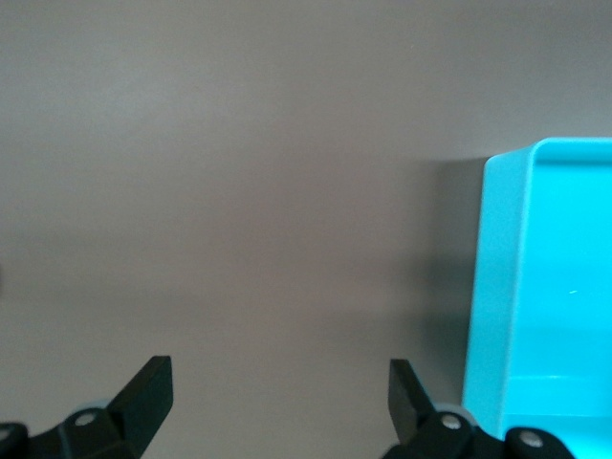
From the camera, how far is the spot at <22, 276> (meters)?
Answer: 0.420 meters
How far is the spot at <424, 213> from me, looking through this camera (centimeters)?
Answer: 40.3 centimeters
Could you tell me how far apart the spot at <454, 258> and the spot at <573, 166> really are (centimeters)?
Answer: 15.7 centimeters
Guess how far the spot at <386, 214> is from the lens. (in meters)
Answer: 0.403 meters
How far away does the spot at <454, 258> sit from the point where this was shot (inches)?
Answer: 16.1 inches
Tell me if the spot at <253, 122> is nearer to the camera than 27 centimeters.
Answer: no
